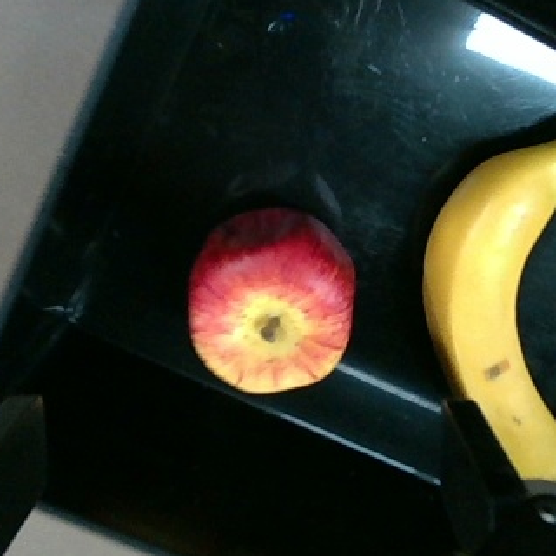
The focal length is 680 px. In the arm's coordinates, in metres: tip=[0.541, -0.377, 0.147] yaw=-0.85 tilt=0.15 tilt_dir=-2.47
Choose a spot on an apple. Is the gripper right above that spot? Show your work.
Apple: pixel (271, 301)
Spot straight below the gripper: (258, 292)
Offset right in the picture ≈ 0.005 m
Offset up in the picture ≈ -0.004 m
Picture right, in the arm's axes = (cos(yaw), sin(yaw)) = (cos(-0.85), sin(-0.85)) = (0.660, -0.751)
Picture up, in the arm's axes = (-sin(yaw), cos(yaw)) = (0.751, 0.660)
Move = offset right * picture right + offset up * picture up = 0.005 * (0.660, -0.751) + (-0.004) * (0.751, 0.660) = (0.000, -0.006) m
New position = tip + move = (0.541, -0.377) + (0.000, -0.006) = (0.541, -0.383) m
Distance to move = sqrt(0.000^2 + (-0.006)^2) = 0.006 m
Lined up (within 0.02 m)? 0.006 < 0.02, so yes
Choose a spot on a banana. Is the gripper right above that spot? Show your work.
Banana: pixel (489, 297)
Spot straight below the gripper: (258, 292)
Offset right in the picture ≈ 0.094 m
Offset up in the picture ≈ -0.016 m
Picture right, in the arm's axes = (cos(yaw), sin(yaw)) = (cos(-0.85), sin(-0.85)) = (0.660, -0.751)
Picture up, in the arm's axes = (-sin(yaw), cos(yaw)) = (0.751, 0.660)
Move = offset right * picture right + offset up * picture up = 0.094 * (0.660, -0.751) + (-0.016) * (0.751, 0.660) = (0.050, -0.081) m
New position = tip + move = (0.541, -0.377) + (0.050, -0.081) = (0.591, -0.458) m
Distance to move = sqrt(0.050^2 + (-0.081)^2) = 0.095 m
Lined up (within 0.02 m)? 0.095 >= 0.02, so no
